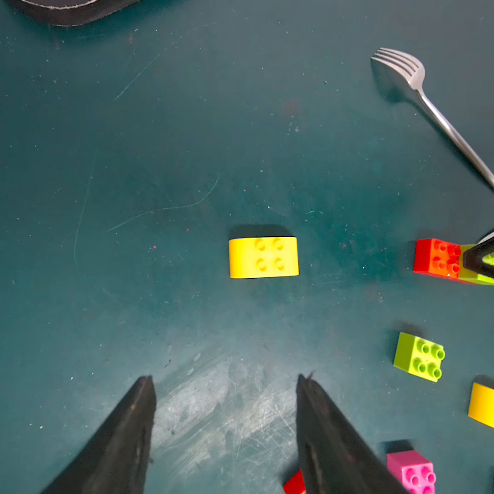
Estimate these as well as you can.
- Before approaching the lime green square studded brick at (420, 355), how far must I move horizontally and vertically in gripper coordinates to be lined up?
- 17.6 centimeters right / 11.6 centimeters down
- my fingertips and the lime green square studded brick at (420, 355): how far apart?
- Around 24.1 centimeters
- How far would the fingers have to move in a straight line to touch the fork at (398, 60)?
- Around 35.0 centimeters
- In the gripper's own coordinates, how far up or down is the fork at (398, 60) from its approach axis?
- 11.3 centimeters up
